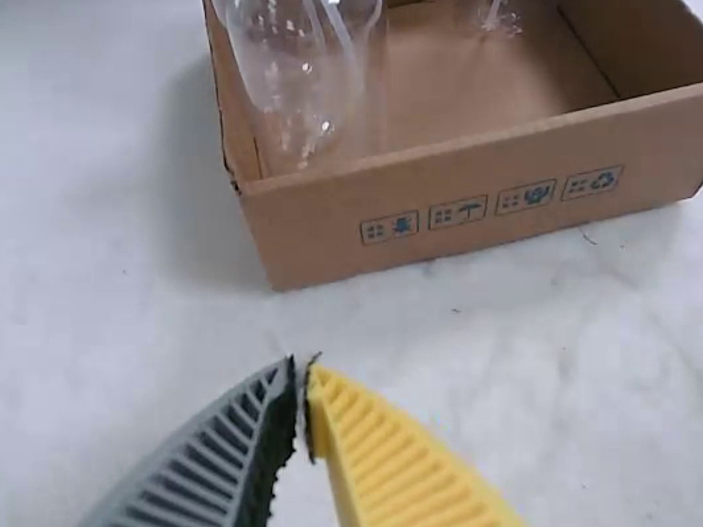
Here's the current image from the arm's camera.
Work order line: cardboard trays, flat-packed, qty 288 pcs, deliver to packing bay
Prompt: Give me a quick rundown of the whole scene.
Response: An open brown cardboard container with printed symbols on its side sits on a whitish surface, with clear plastic items inside it. In the foreground, a gripper with one grey and one yellow ribbed finger has its tips close together.

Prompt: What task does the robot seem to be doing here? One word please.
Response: Packing

Prompt: Is the box at pixel (x=477, y=209) less than 140 mm away from where the picture was taken?
Response: no

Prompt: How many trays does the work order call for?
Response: 288 pcs

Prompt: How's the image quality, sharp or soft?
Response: Somewhat soft and low-res

